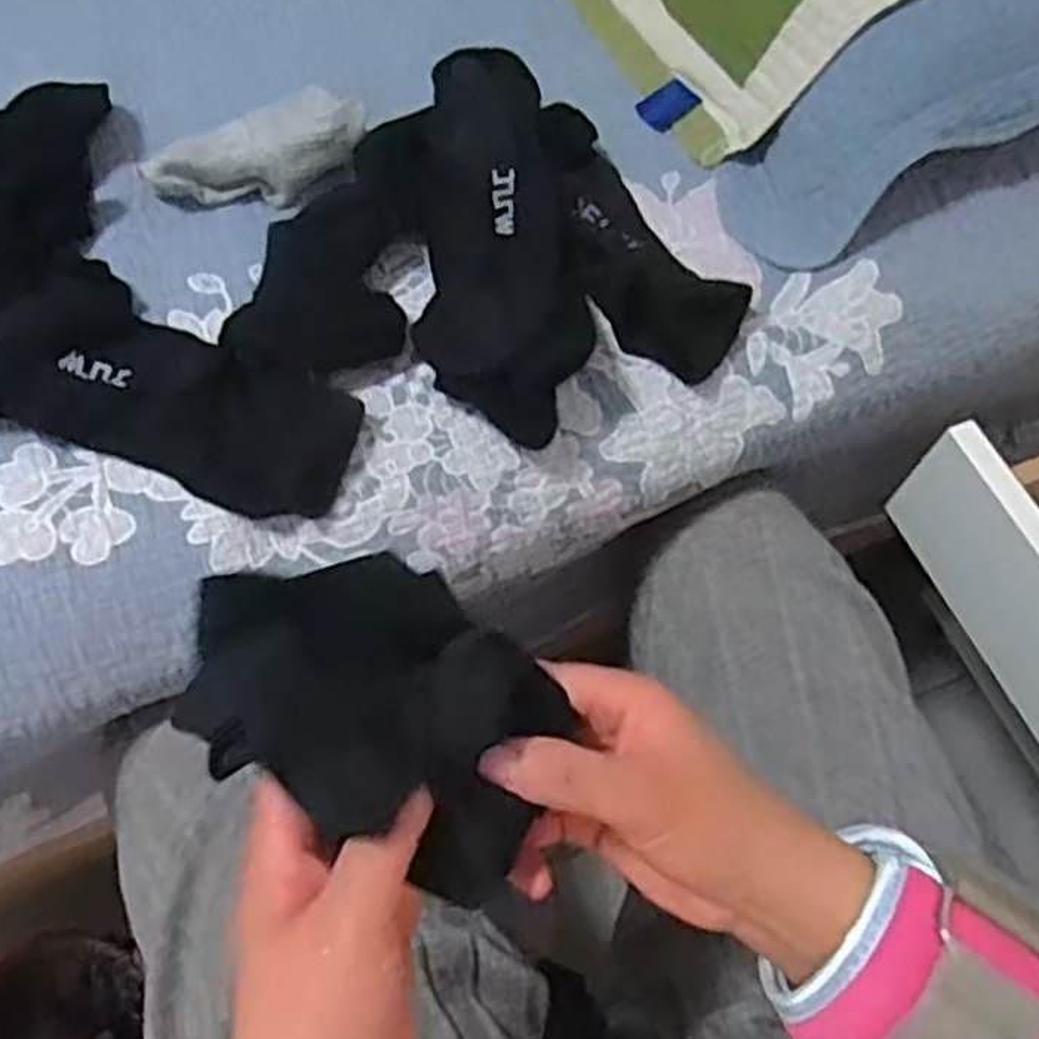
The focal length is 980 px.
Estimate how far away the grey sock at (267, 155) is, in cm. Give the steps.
Edge pixels: (157, 195), (365, 110)
Real size ≈ 13.1 cm
Size in pixels = √((365 − 157)² + (195 − 110)²) = 225 px
Distance from the camera = focal length × real size / size in pixels = 980 × 13.1 / 225 = 57.1 cm
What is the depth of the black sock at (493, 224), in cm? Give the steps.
Edge pixels: (518, 57), (500, 431)
Real size ≈ 20.6 cm
Size in pixels = √((518 − 500)² + (431 − 57)²) = 374 px
Distance from the camera = focal length × real size / size in pixels = 980 × 20.6 / 374 = 54.0 cm
